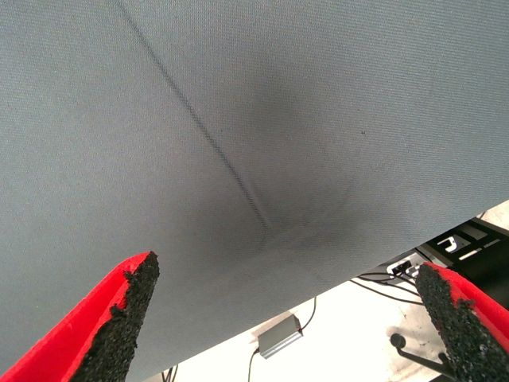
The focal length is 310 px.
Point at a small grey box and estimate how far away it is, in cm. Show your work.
Position in the image: (271, 344)
Edge pixels: (259, 349), (299, 324)
Apparent size = √((299 − 259)² + (349 − 324)²) = 47 px
Physical size ≈ 21.7 cm
Depth = focal length × physical size ÷ apparent size = 310 × 21.7 ÷ 47 = 143.1 cm
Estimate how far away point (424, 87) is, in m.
0.158
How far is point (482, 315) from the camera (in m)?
0.072
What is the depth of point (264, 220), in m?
0.180
